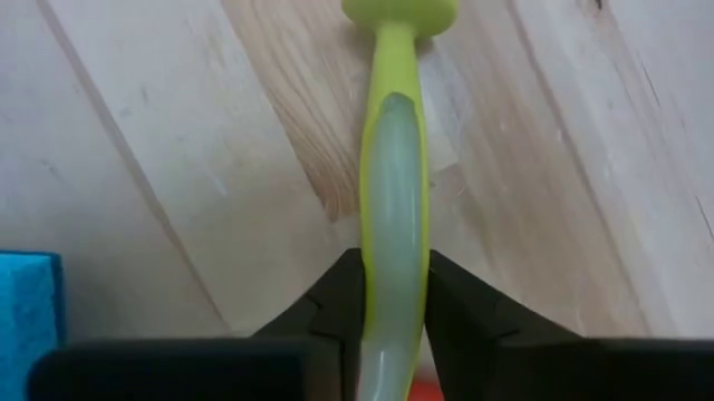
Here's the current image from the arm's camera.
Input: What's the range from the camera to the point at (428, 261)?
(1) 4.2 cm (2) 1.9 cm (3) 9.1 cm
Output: (3)
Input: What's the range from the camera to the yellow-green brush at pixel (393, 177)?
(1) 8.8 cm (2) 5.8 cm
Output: (1)
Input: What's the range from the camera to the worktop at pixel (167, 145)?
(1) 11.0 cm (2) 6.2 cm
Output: (1)
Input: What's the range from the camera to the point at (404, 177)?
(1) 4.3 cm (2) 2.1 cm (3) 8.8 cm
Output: (3)
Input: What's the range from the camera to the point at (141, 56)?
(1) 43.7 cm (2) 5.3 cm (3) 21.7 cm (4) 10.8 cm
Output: (4)
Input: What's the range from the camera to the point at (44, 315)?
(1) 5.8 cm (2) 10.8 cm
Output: (2)
